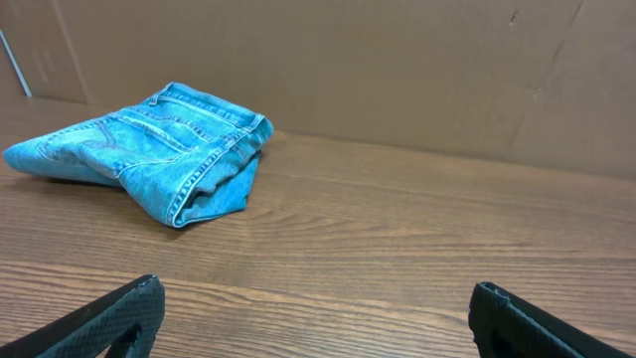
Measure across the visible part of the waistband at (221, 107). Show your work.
Real size ~ 16.1 cm
Edge pixels: (158, 92), (262, 118)
Apparent size = sqrt((262 - 158)**2 + (118 - 92)**2) = 107 px
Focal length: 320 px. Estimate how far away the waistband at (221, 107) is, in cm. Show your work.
Depth = focal length * real size / apparent size = 320 * 16.1 / 107 = 48.1 cm
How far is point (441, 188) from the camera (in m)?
0.509
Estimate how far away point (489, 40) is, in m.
0.519
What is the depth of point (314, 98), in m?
0.580
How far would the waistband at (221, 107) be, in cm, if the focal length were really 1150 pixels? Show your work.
Depth = focal length * real size / apparent size = 1150 * 16.1 / 107 = 173.0 cm
